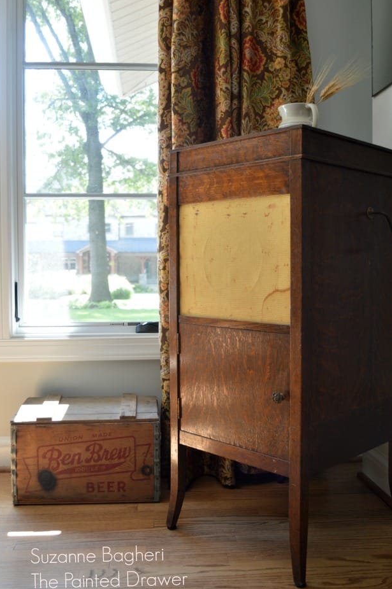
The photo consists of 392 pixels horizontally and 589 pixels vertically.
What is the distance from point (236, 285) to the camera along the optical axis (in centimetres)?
157

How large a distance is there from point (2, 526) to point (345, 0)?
2433mm

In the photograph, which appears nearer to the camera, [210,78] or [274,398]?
[274,398]

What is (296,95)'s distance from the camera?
2.18 metres

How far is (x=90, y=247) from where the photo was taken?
2422mm

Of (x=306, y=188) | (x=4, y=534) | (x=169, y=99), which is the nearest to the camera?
(x=306, y=188)

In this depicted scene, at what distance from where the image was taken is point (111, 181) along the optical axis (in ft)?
7.92

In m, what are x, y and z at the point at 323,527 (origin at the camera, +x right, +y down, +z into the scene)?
(0.42, 0.77, 1.82)

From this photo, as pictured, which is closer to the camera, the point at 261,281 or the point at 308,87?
the point at 261,281

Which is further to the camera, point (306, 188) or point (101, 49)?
point (101, 49)

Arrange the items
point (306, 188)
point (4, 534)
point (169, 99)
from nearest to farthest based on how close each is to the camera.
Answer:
point (306, 188), point (4, 534), point (169, 99)

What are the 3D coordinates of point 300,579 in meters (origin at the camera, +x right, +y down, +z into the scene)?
(0.28, 0.77, 1.49)

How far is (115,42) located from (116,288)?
1059mm

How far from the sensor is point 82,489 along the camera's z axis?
78.5 inches

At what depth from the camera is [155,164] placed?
243 cm

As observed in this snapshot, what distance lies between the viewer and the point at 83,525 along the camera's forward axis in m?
1.84

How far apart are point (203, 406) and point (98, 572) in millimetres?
546

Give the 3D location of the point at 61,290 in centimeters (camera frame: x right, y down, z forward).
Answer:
(-59, -2, 242)

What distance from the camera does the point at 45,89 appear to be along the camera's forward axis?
2.35m

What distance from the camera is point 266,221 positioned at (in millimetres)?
1485

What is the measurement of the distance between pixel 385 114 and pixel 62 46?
1.37m

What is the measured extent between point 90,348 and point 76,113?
101cm

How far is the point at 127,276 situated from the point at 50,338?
427 millimetres
